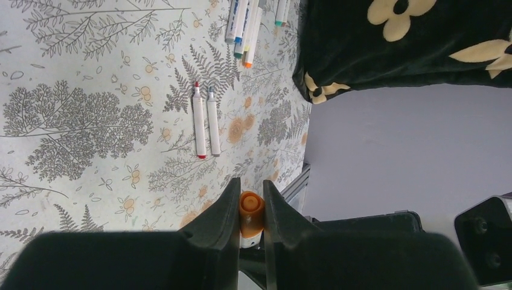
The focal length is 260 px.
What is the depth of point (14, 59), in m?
0.19
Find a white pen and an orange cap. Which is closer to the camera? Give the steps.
White pen: pixel (212, 103), depth ≈ 36.8 cm
Orange cap: pixel (251, 208), depth ≈ 11.4 cm
Compare the depths: 11.4 < 36.8
Closer: orange cap
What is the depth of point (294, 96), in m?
0.63
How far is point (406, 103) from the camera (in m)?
0.69
